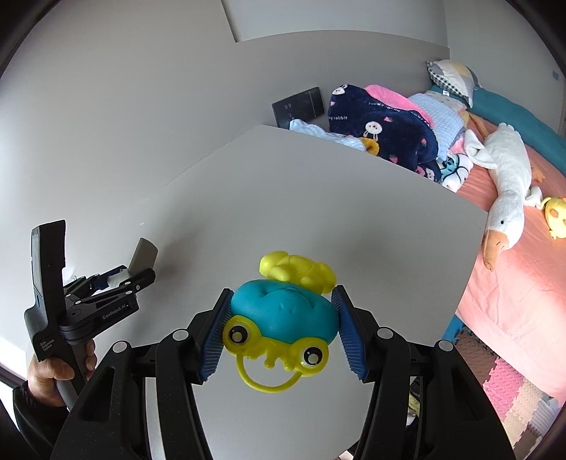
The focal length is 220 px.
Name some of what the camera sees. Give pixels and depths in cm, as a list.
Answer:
- teal-and-yellow plastic frog-faced toy (283,318): 9.0 cm

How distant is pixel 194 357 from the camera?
67 mm

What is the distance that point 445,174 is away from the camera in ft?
1.720

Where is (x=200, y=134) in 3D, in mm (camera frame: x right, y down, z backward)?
(-172, -216, -392)

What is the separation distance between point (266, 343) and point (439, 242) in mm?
208

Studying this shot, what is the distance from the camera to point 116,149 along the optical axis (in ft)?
0.945

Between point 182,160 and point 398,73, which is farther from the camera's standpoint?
point 398,73

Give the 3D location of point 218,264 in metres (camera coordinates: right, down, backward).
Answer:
(-0.074, 0.030, -0.238)

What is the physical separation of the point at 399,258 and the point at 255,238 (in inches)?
6.26

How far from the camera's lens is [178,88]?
30.6cm

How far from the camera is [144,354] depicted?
0.214ft

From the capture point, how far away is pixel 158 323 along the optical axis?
20.5 centimetres

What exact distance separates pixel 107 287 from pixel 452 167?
0.917 meters

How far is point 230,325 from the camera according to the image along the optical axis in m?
0.091

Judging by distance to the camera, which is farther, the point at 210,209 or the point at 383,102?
the point at 383,102

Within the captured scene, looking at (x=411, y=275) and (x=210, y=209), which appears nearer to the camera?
(x=411, y=275)

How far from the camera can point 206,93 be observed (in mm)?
348

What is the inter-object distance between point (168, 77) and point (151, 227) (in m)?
0.284
